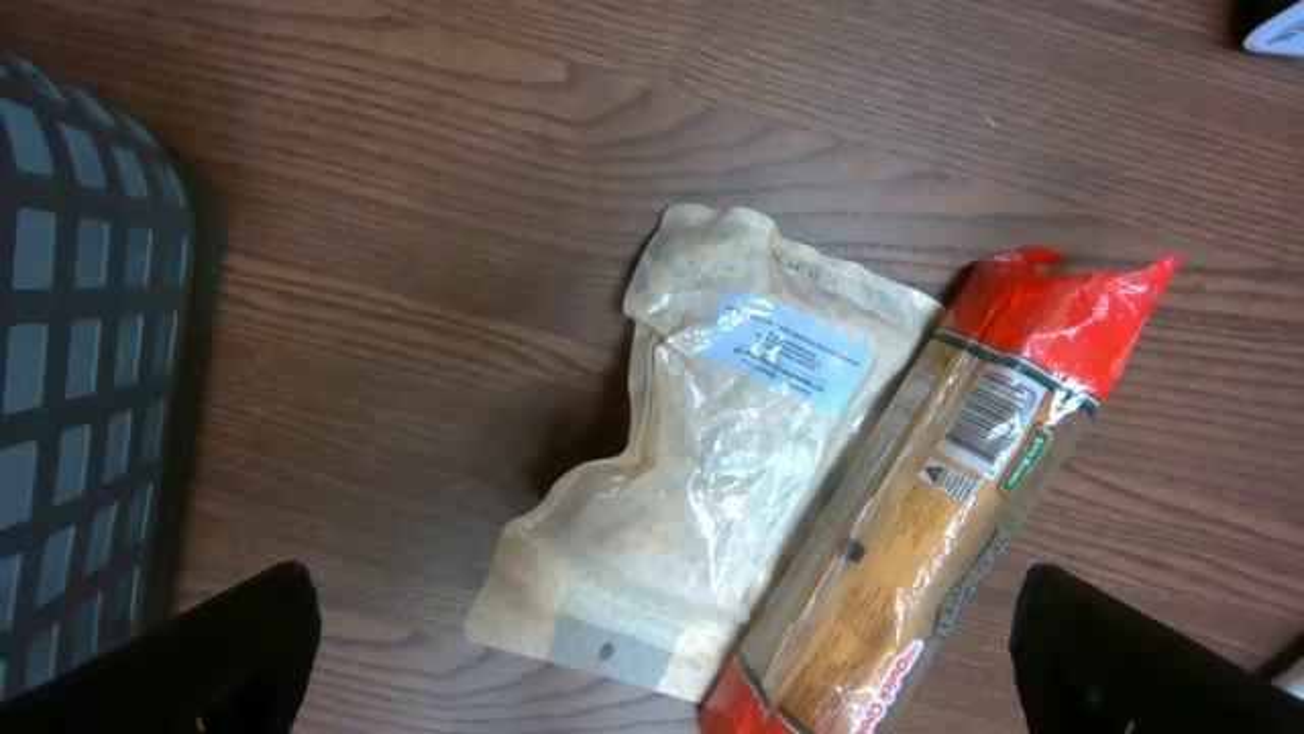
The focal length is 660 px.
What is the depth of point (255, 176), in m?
0.308
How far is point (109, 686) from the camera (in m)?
0.063
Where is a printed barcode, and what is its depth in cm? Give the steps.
Pixel: (985, 435)
Edge pixels: (968, 463), (1019, 373)
Size in the image = √((1019 − 968)² + (463 − 373)²) = 103 px
Real size ≈ 4.2 cm
Distance = focal length × real size / size in the image = 660 × 4.2 / 103 = 26.9 cm
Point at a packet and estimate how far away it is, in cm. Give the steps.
Pixel: (781, 335)
Edge pixels: (596, 672), (809, 248)
Size in the image = √((809 − 596)² + (672 − 248)²) = 474 px
Real size ≈ 22.4 cm
Distance = focal length × real size / size in the image = 660 × 22.4 / 474 = 31.2 cm
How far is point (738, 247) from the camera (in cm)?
30.2
